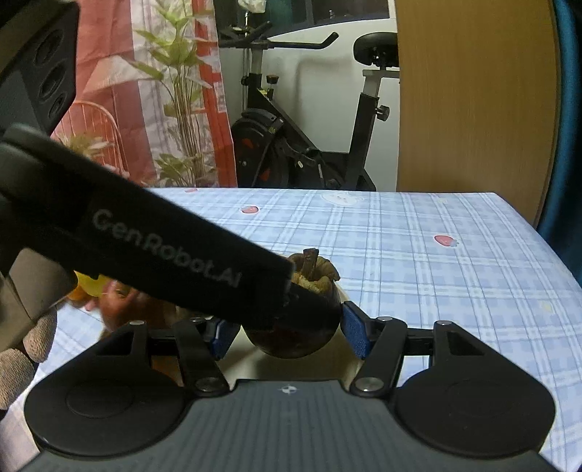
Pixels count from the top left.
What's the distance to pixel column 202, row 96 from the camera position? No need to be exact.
1.00 meters.
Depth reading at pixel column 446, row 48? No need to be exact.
0.32 meters.
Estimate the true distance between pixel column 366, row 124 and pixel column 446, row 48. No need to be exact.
0.51 meters.
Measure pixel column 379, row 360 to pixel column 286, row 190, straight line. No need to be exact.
0.40 meters.
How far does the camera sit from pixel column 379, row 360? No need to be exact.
0.07 meters.
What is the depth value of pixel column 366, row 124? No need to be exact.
0.83 meters.
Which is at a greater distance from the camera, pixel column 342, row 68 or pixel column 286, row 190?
Pixel column 342, row 68.
